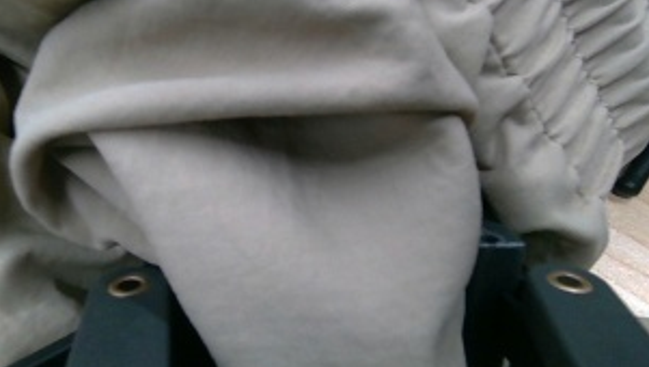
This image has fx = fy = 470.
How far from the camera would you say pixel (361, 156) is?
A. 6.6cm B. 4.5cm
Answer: A
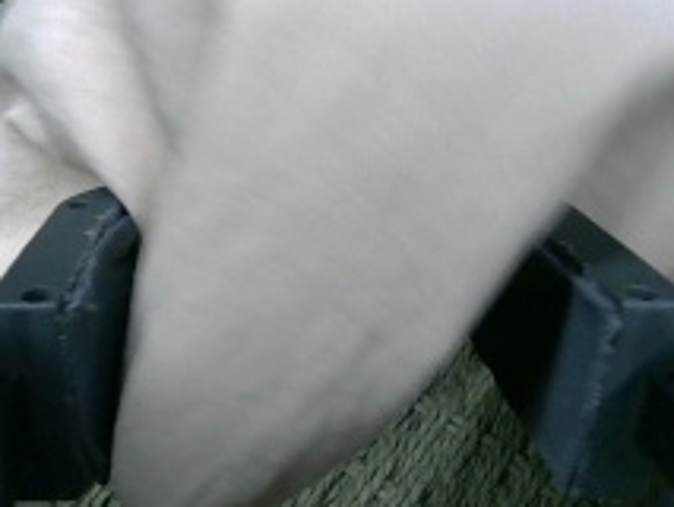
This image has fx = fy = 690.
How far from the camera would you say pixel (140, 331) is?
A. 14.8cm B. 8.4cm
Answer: B
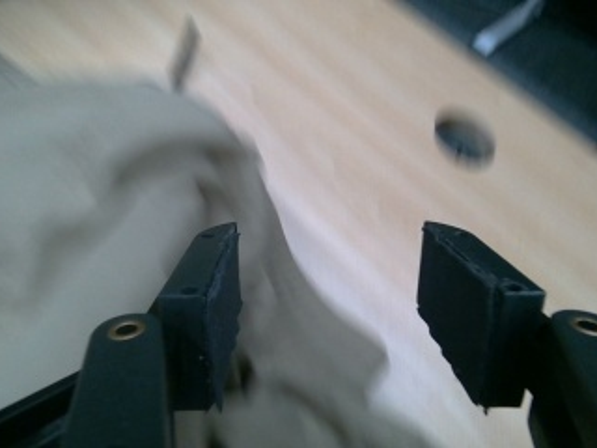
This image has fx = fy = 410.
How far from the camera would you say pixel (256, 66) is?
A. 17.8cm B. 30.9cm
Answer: B
